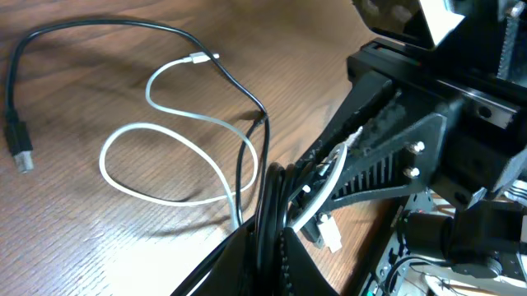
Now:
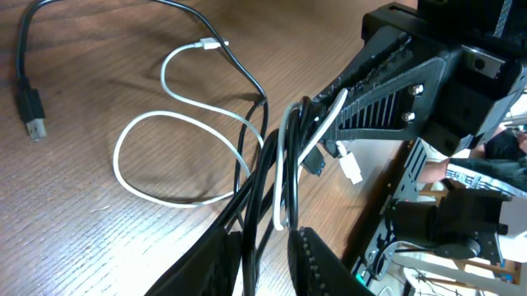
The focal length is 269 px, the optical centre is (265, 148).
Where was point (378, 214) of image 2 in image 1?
[389, 227]
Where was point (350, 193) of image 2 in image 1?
[358, 207]
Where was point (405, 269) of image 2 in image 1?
[427, 276]
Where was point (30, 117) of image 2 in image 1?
[17, 150]
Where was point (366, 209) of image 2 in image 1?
[376, 223]
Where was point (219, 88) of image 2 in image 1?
[215, 106]
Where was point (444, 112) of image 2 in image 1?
moved
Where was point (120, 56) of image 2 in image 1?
[111, 81]
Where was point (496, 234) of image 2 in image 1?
[519, 254]
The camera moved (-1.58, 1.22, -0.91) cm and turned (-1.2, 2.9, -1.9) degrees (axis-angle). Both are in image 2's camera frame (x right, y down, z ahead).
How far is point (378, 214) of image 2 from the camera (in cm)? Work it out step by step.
Same point in image 1: (389, 227)
Lens distortion: small
Without the rotation = (389, 227) rotated by (1.2, -2.9, 1.9) degrees = (370, 223)
Disparity in y = 223 - 214 = 9 px, too small to triangulate
Estimated depth: about 43.2 cm
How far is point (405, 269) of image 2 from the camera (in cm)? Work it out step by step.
Same point in image 1: (427, 276)
Lens distortion: small
Without the rotation = (427, 276) rotated by (1.2, -2.9, 1.9) degrees = (404, 271)
Disparity in y = 271 - 269 = 2 px, too small to triangulate
Estimated depth: about 231.9 cm
